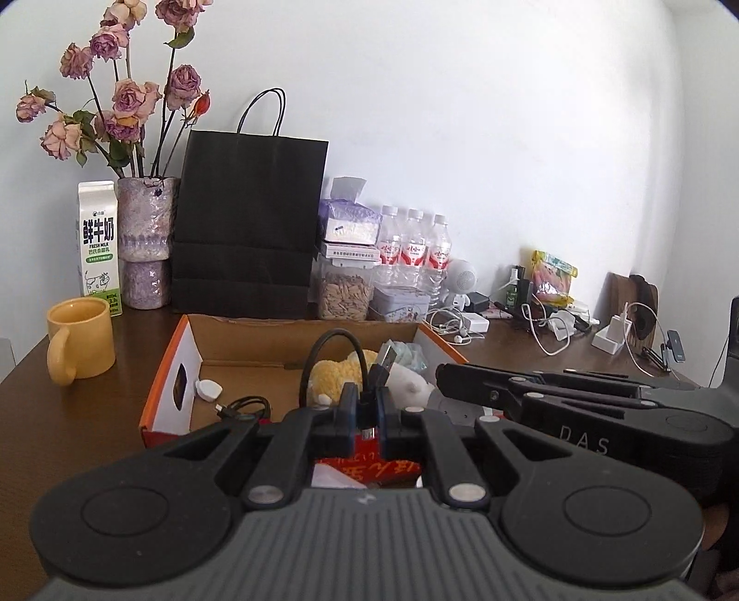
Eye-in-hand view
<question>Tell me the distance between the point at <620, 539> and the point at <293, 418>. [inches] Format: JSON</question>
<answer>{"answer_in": 3.4}</answer>
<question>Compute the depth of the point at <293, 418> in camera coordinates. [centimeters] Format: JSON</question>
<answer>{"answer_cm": 9.2}</answer>
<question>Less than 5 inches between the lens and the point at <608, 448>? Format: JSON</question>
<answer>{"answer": true}</answer>
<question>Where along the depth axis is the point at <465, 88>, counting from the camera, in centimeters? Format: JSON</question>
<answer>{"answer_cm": 67.9}</answer>
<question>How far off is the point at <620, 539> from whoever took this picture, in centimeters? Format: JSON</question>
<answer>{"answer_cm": 3.7}</answer>
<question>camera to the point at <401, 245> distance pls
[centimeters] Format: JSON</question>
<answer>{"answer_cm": 72.4}</answer>
